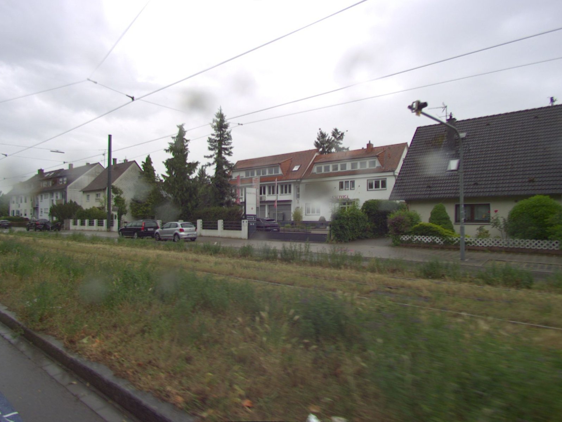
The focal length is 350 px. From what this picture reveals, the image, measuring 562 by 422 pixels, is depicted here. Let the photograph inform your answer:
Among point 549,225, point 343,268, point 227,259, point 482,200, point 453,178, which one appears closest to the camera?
point 343,268

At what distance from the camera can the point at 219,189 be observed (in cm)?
3237

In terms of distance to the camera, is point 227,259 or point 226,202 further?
point 226,202

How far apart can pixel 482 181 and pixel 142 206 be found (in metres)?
46.7

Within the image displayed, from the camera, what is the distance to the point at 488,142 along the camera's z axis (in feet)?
80.8

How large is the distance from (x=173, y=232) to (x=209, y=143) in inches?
444

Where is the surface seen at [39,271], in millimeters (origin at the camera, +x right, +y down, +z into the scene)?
(-5450, 1324, 7588)

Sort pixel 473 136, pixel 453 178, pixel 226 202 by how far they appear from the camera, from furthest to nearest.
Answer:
pixel 226 202, pixel 473 136, pixel 453 178

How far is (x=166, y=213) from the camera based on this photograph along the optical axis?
114 feet

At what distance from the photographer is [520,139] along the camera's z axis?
23451 millimetres

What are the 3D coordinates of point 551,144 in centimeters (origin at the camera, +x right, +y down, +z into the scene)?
(1605, -384, 2193)

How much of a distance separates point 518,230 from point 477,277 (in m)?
12.3

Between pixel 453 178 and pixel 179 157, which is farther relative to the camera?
pixel 179 157

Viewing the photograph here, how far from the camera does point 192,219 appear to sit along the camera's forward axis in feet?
106

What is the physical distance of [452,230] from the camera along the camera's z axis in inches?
843

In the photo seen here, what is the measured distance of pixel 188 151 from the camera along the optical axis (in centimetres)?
3558

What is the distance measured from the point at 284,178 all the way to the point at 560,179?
129 feet

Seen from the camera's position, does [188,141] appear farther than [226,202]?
Yes

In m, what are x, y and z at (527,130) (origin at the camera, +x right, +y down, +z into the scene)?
(15.94, -5.08, 23.78)

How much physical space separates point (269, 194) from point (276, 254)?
46.9m

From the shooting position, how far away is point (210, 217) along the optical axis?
101 feet

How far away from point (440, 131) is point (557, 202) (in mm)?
11241

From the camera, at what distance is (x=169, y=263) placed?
461 inches
